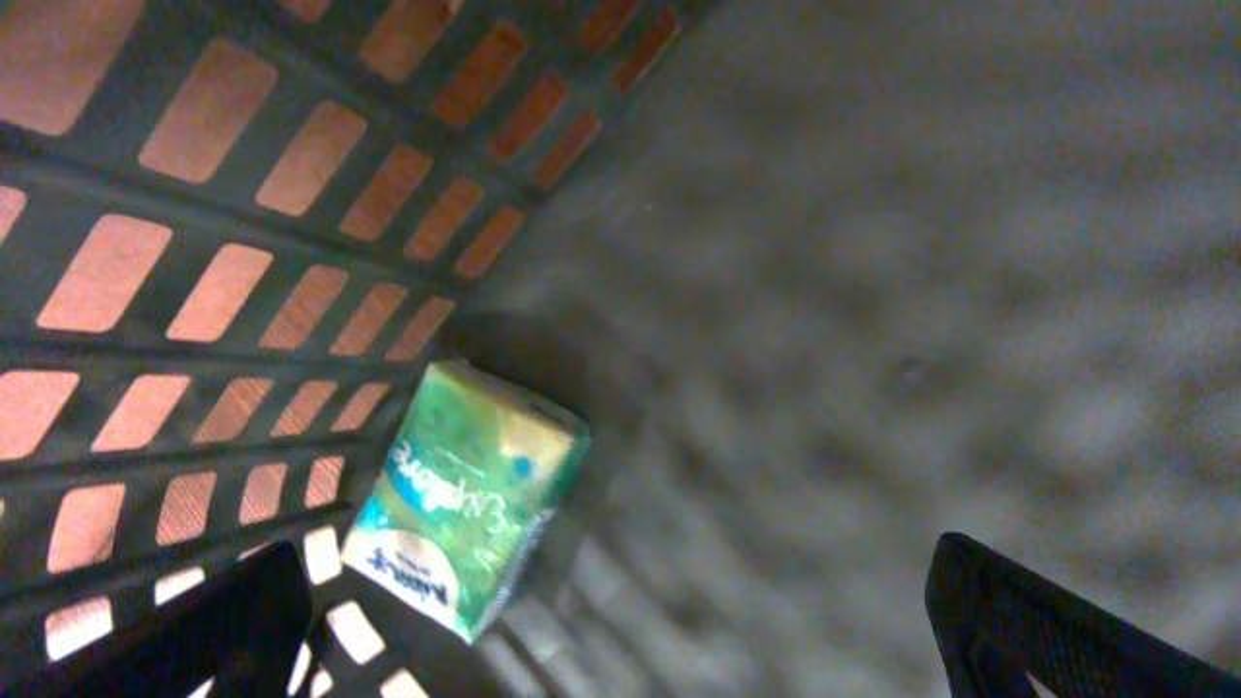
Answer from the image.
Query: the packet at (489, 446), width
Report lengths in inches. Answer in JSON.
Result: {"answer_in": 2.1}
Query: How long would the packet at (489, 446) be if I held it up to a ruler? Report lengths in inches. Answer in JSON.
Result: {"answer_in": 2.9}
